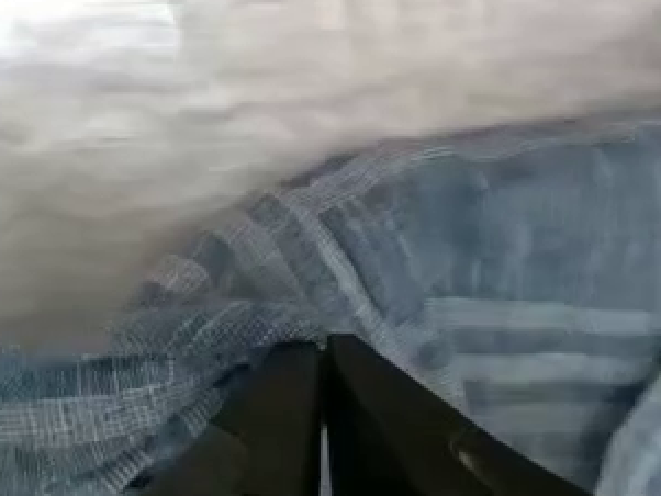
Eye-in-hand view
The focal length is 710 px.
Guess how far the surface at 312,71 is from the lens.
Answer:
180 mm
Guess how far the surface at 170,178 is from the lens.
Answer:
169 mm
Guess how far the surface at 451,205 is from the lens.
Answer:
187 mm
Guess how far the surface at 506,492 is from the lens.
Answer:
63 mm
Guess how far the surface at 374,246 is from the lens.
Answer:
178 mm
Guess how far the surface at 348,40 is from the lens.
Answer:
183 mm
